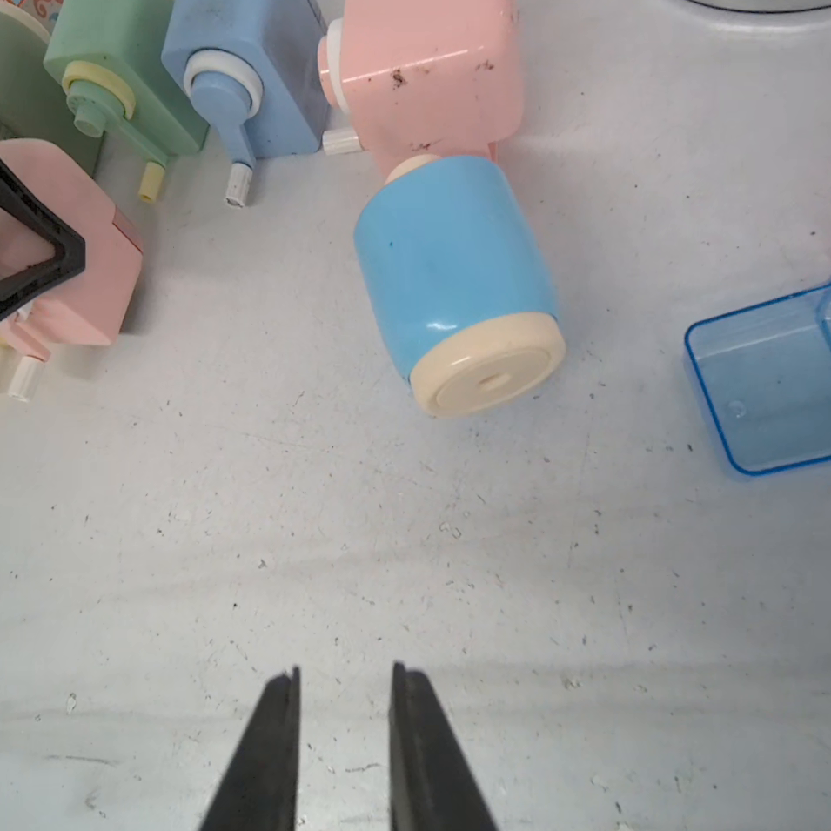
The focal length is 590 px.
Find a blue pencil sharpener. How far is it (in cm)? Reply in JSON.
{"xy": [244, 32], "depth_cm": 25.1}
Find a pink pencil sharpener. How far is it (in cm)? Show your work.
Pixel: (418, 57)
Endpoints: (319, 68), (519, 48)
Size in pixels = sqrt((519 - 319)**2 + (68 - 48)**2) = 201 px
Real size ~ 7.6 cm
Depth = focal length * real size / size in pixels = 590 * 7.6 / 201 = 22.3 cm
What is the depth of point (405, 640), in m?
0.227
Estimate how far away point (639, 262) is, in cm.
23.9
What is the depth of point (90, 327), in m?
0.280
